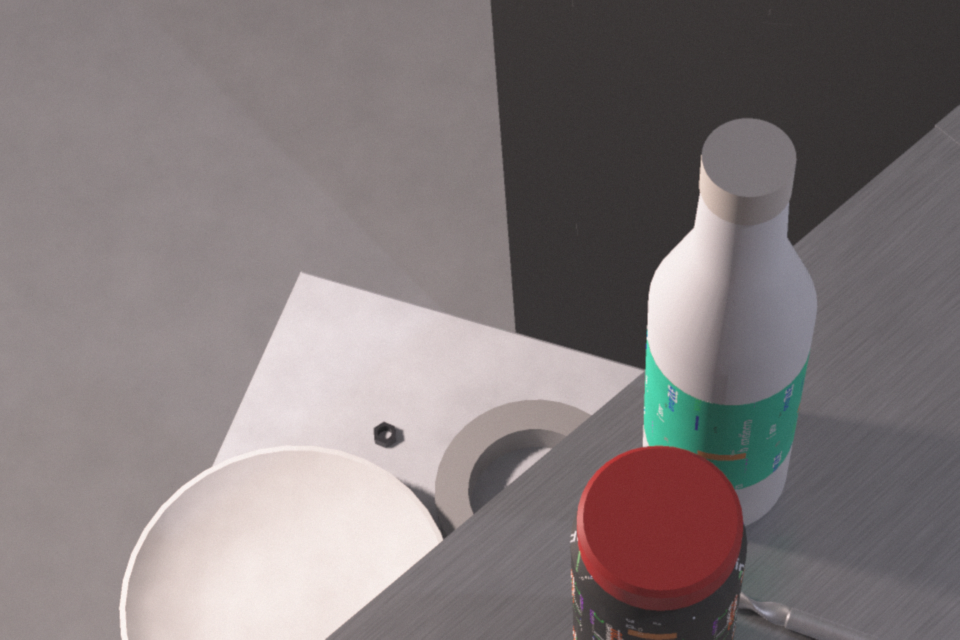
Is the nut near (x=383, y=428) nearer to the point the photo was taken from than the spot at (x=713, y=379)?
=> No
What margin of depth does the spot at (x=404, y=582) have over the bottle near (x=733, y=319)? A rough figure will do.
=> 13 centimetres
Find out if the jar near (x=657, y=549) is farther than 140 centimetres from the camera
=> No
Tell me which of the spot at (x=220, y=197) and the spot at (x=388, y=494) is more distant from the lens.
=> The spot at (x=220, y=197)
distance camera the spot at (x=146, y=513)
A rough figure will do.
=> 212 centimetres
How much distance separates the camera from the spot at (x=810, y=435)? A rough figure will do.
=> 86 centimetres
